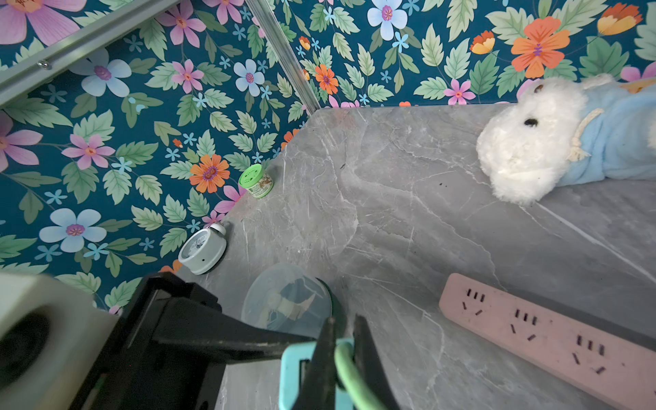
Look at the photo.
For an observer opposite the camera and looking at it, does the teal charger block near [297, 356] appear to the left of the pink power strip near [609, 366]?
1. no
2. yes
1

To touch the teal charger block near [297, 356] and then the pink power strip near [609, 366], should the gripper travel to the left or right?
1. right
2. left
1

Would the pink power strip near [609, 366] need a longer hook than the teal charger block near [297, 356] to pull it in to the camera?
1. no
2. yes
2

Adding atmospheric haze in post, where far objects fade toward gray, which of the teal charger block near [297, 356] or the pink power strip near [609, 366] would keep more of its original color?
1. the teal charger block
2. the pink power strip
1

